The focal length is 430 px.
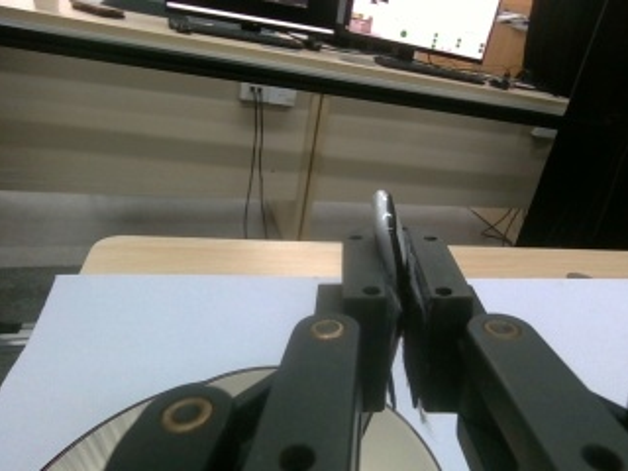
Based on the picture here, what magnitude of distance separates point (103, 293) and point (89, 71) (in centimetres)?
105.3

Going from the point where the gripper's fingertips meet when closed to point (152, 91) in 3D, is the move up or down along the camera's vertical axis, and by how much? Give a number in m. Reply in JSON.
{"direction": "up", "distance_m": 0.406}

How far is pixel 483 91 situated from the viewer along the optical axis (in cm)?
138.6

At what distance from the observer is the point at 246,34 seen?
4.413 feet

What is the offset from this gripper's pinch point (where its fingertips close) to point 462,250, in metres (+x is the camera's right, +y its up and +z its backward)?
(0.165, -0.011, -0.404)

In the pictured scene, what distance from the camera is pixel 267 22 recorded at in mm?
1407

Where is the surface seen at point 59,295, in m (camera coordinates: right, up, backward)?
(-0.181, -0.043, -0.320)

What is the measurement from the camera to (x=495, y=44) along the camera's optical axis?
1.831 meters

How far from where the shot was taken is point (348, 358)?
65 mm

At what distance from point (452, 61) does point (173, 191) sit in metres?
1.142

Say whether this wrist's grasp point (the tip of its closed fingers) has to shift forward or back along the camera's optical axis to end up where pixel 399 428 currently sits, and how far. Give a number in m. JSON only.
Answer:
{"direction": "forward", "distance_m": 0.058}

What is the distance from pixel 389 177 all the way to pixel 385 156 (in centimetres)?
8.6

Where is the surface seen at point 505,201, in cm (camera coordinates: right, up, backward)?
(77.4, 13.9, -165.9)

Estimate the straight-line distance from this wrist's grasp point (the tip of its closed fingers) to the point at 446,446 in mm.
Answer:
189

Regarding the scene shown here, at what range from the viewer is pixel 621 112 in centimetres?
117.7

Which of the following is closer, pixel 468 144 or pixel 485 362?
pixel 485 362

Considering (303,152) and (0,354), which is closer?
(0,354)

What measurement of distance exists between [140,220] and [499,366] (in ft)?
5.116

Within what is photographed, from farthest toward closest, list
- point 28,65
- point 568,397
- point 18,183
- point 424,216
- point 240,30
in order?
point 424,216
point 240,30
point 18,183
point 28,65
point 568,397

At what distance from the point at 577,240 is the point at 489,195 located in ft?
1.213

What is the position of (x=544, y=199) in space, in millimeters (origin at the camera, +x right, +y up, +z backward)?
(754, 119, -1330)

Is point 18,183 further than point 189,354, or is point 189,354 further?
point 18,183

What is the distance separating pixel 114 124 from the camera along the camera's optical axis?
48.69 inches

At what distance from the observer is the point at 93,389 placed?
10.08 inches

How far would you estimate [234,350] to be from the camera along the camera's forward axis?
29.5cm

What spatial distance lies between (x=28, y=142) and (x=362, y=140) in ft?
3.173

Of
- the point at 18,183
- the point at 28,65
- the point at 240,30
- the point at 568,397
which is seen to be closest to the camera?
the point at 568,397
